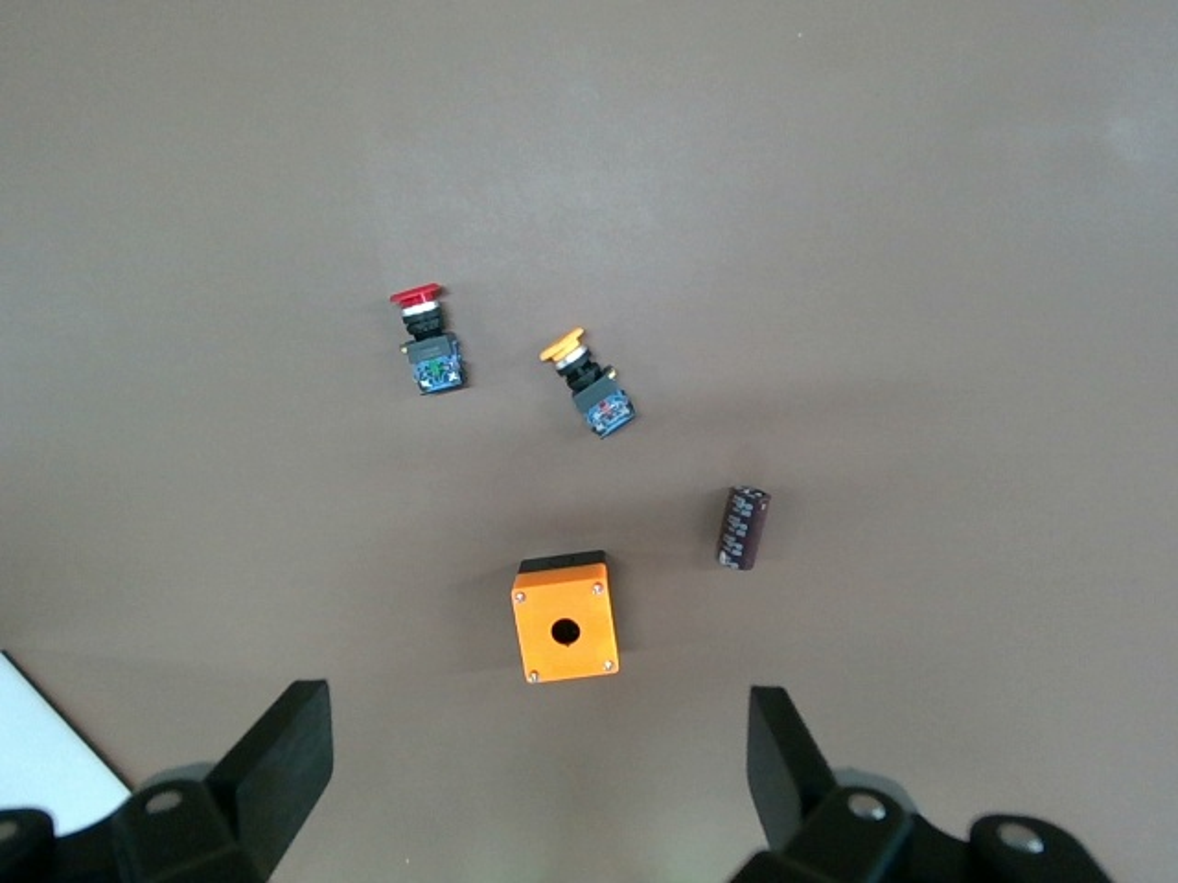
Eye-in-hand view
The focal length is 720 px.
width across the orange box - 7 centimeters
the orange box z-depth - 53 centimeters
